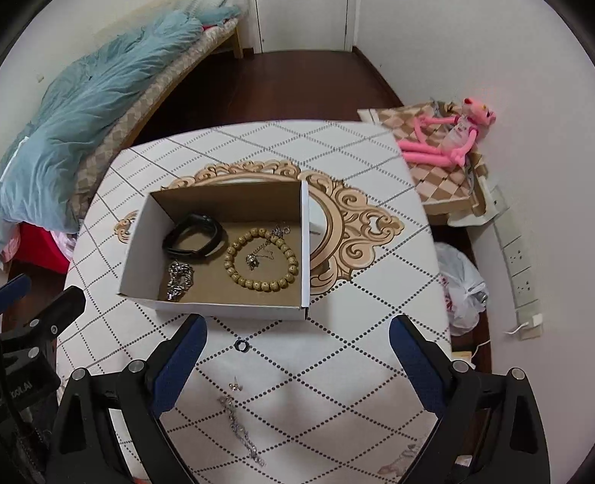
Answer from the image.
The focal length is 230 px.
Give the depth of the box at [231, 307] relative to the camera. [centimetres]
That's 16.9 cm.
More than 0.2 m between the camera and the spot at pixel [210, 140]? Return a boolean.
true
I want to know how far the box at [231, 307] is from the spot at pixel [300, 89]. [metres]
It's about 1.500 m.
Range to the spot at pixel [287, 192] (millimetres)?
Estimated at 231 mm.
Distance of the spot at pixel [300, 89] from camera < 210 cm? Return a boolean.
true
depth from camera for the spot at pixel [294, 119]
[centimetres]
109.9 cm from the camera.
